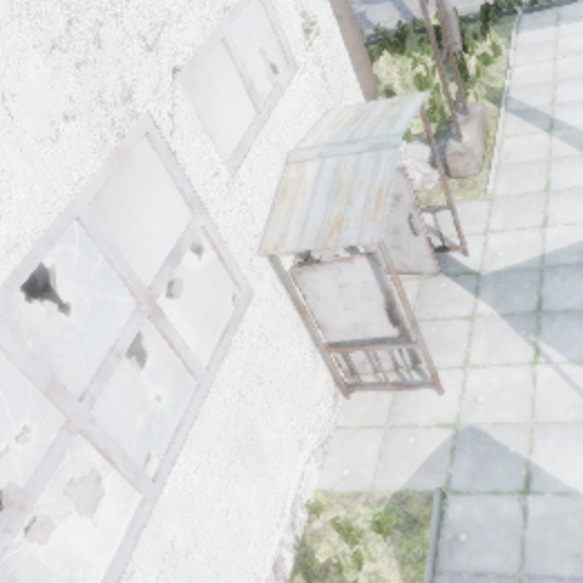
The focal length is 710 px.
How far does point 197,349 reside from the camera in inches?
496

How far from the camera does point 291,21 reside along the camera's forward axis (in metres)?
10.0

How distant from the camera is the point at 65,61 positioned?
20.6 ft

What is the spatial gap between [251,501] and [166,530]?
147 cm

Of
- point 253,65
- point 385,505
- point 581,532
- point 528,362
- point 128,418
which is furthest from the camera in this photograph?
point 253,65

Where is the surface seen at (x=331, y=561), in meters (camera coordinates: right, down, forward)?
(0.55, 3.25, 8.73)

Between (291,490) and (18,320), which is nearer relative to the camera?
(291,490)

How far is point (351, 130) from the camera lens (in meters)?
9.62

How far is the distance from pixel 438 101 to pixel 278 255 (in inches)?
323

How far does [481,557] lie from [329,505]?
2.15 m

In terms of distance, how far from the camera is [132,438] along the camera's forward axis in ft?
38.1

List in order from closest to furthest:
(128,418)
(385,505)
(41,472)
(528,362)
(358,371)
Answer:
1. (41,472)
2. (385,505)
3. (528,362)
4. (358,371)
5. (128,418)

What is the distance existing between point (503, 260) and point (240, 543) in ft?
20.1

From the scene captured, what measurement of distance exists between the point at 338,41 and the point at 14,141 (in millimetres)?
6976

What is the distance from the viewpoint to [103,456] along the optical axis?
645cm

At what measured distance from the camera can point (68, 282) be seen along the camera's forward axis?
15.8 metres

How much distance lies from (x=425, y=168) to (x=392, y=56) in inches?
236

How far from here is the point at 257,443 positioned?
8.43m

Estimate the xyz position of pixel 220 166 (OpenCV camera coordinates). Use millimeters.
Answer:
(-731, -1398, 8167)

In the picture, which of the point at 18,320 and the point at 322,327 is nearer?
the point at 322,327

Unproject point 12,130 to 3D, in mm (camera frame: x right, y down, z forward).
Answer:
(-2026, -1212, 5750)

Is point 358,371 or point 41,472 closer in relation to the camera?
point 41,472

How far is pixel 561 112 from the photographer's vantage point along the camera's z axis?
45.2 feet
